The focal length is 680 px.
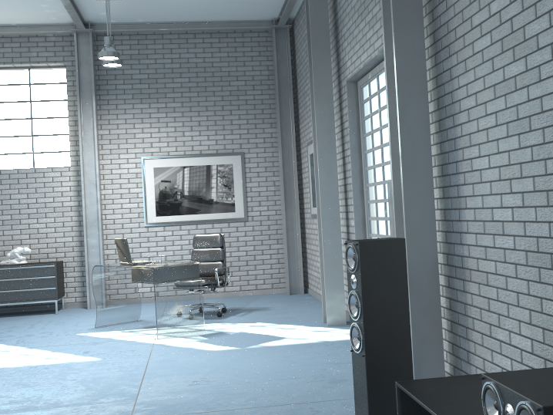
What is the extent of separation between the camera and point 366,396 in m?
3.16

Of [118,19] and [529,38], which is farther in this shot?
[118,19]

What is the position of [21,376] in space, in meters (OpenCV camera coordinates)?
(-2.05, 1.35, 5.53)

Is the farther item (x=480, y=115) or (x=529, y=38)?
(x=480, y=115)

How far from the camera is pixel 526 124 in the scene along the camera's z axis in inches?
129

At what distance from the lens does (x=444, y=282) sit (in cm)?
448

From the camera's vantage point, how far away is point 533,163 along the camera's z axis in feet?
10.6

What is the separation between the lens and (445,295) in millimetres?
4474

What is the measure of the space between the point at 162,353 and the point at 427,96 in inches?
132

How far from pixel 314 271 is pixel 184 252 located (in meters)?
1.97

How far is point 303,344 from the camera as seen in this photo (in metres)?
6.17

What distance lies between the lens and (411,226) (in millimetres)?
4270

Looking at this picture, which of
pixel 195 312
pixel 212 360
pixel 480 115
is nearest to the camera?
pixel 480 115

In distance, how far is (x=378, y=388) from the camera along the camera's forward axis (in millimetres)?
3165

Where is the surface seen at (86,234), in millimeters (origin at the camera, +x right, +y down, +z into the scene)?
(-2646, 380, 9547)

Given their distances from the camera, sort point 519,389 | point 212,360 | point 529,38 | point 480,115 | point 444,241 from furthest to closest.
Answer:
point 212,360, point 444,241, point 480,115, point 529,38, point 519,389

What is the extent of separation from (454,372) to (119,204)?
6519 mm

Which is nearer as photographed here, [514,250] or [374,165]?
[514,250]

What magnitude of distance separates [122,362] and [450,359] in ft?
9.23

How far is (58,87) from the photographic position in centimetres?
997

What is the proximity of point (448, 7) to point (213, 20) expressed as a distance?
616 centimetres

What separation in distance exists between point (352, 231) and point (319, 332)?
3.51 feet

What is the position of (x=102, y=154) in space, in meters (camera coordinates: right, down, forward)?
(-2.51, -0.76, 9.84)
